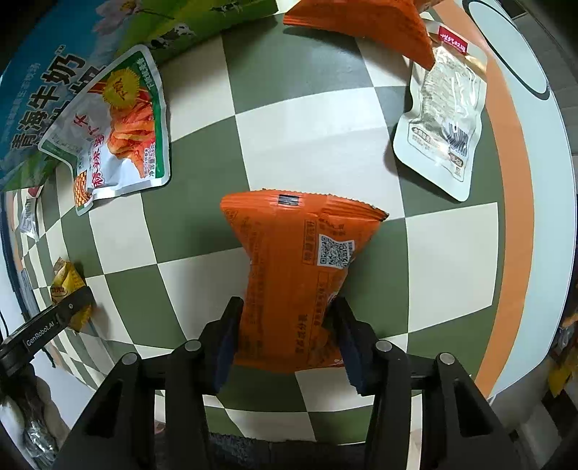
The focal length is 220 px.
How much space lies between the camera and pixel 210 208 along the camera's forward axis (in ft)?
0.379

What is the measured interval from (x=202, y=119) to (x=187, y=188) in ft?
0.135

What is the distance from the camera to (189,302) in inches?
5.19

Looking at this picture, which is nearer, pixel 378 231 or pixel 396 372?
pixel 396 372

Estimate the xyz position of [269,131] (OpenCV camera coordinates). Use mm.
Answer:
(-9, -58, 102)

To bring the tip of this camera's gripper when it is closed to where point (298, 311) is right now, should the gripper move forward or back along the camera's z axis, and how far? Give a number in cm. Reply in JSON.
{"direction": "back", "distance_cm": 4.2}

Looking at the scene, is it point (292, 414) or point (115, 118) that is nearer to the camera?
point (115, 118)

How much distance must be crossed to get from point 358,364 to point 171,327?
0.437 ft

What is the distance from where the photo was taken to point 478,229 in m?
0.095

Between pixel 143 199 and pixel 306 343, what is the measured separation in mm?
128

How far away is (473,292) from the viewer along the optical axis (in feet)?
0.338

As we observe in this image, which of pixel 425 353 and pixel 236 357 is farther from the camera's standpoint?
pixel 425 353

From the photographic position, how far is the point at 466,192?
0.091 m

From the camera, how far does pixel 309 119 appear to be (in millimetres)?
98

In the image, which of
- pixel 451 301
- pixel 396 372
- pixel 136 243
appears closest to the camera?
pixel 396 372

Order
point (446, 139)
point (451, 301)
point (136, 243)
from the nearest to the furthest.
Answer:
1. point (446, 139)
2. point (451, 301)
3. point (136, 243)

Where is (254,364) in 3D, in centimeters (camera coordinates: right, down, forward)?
(-1.5, 5.5, 9.3)

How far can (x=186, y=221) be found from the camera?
0.392 feet

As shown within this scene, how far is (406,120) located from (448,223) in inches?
2.32

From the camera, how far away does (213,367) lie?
0.063 meters

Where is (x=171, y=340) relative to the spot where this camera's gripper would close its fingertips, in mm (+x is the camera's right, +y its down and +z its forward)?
(-89, 36, 15)

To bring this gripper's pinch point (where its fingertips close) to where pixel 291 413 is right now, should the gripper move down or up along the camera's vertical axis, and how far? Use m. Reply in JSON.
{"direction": "down", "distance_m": 0.099}

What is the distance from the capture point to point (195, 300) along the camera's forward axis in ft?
0.429

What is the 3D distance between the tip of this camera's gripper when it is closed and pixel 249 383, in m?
0.072

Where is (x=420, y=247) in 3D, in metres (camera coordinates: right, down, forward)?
(0.071, 0.001, 0.104)

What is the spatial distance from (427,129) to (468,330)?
13.2 cm

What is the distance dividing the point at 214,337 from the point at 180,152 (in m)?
0.101
